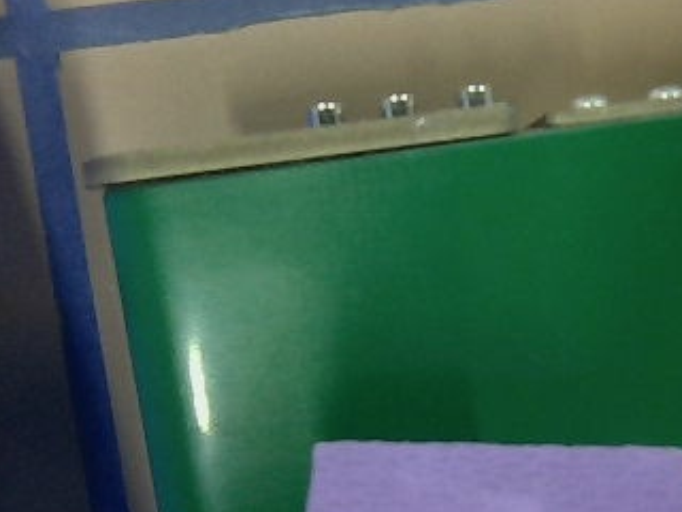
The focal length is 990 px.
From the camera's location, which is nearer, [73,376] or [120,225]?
[120,225]

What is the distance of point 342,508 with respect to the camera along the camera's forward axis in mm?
137

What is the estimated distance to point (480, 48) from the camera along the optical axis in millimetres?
244

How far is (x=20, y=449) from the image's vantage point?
266 millimetres

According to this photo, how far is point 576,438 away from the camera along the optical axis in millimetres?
182

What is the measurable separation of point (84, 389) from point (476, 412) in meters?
0.122

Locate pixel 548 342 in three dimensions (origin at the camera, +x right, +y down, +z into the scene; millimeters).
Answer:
(39, 16, 181)

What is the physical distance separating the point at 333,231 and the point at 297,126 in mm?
77

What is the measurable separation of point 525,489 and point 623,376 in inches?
1.93

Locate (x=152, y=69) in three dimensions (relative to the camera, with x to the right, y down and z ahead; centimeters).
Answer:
(-4.6, -4.6, 25.3)

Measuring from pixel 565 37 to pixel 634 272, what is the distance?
0.277ft

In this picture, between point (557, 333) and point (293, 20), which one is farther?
point (293, 20)

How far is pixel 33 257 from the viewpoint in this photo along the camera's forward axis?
0.859 feet

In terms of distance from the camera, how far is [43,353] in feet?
0.864

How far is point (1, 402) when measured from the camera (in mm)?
265

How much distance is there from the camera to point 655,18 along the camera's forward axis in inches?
9.40

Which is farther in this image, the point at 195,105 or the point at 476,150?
the point at 195,105

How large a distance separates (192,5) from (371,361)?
0.112 metres

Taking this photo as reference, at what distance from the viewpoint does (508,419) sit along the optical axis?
0.183m

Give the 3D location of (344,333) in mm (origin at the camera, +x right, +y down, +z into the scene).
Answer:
(1, 14, 183)

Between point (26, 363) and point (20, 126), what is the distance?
0.060 m
